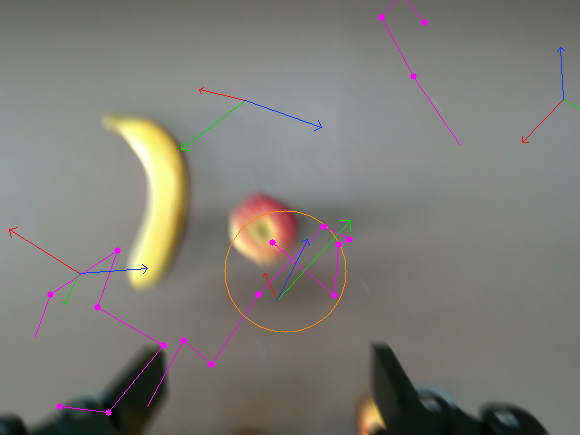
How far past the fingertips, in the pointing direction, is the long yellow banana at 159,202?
8.4 inches

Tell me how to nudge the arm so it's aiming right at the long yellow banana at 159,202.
5.2 inches left and 2.5 inches up

